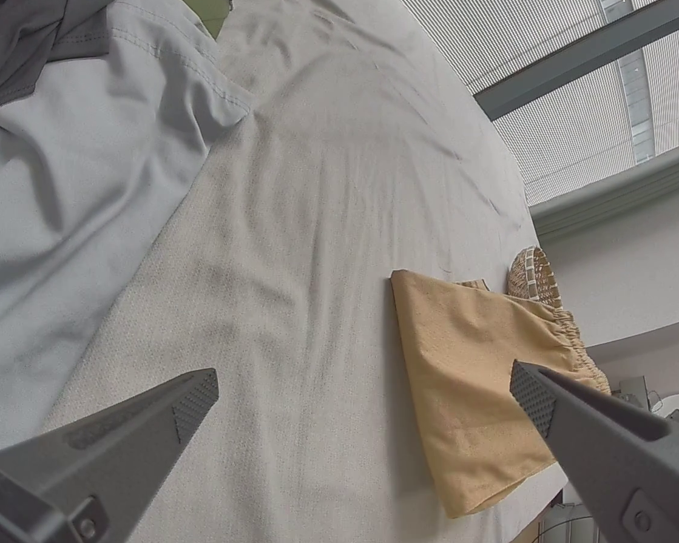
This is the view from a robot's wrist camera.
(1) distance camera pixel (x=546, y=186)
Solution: approximately 158.1 cm
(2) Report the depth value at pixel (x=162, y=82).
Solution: approximately 17.6 cm
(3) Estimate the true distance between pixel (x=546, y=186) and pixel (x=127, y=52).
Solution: approximately 200.5 cm
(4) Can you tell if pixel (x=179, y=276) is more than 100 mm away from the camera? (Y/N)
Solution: Y
